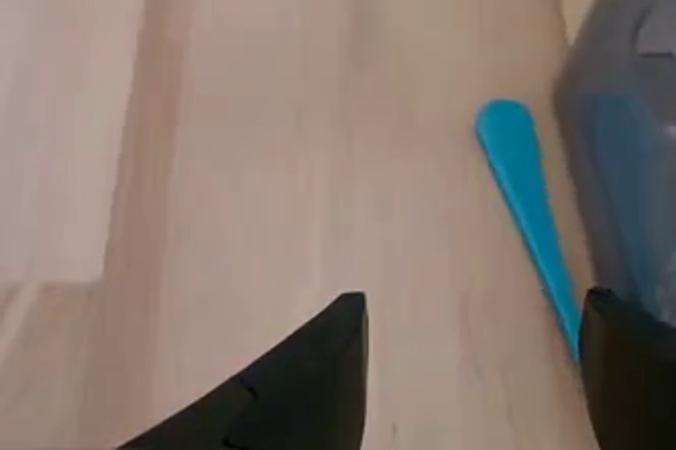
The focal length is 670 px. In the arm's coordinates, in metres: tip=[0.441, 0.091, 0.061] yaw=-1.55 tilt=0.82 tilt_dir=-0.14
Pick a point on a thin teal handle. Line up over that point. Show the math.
Thin teal handle: pixel (508, 129)
Where the gripper would land: (413, 390)
Error right in the picture: about 0.030 m
Error up in the picture: about 0.079 m
Picture right, in the arm's axes = (cos(yaw), sin(yaw)) = (cos(-1.55), sin(-1.55)) = (0.021, -1.000)
Picture up, in the arm's axes = (-sin(yaw), cos(yaw)) = (1.000, 0.021)
Move = error right * picture right + error up * picture up = 0.030 * (0.021, -1.000) + 0.079 * (1.000, 0.021) = (0.080, -0.028) m
Target = tip + move = (0.441, 0.091) + (0.080, -0.028) = (0.521, 0.063) m
Length of the move = sqrt(0.080^2 + (-0.028)^2) = 0.085 m
Lined up already (within 0.02 m)? 0.085 >= 0.02, so no
